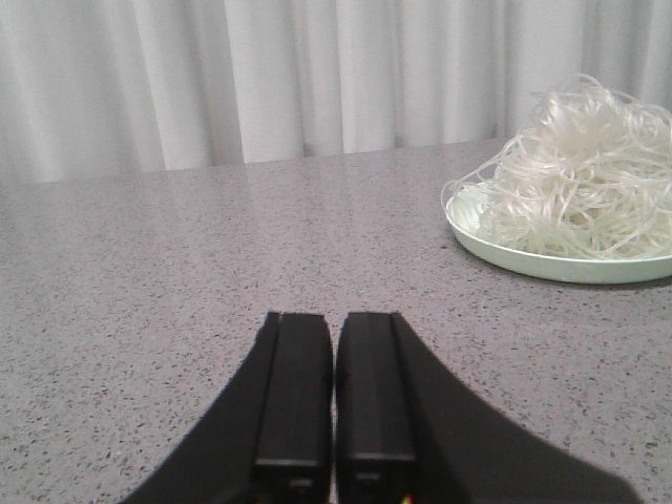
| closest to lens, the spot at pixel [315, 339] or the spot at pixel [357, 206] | the spot at pixel [315, 339] |
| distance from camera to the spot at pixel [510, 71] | 71 centimeters |
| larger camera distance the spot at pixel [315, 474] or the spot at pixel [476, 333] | the spot at pixel [476, 333] |
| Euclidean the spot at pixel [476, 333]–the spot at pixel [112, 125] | 62 centimeters |
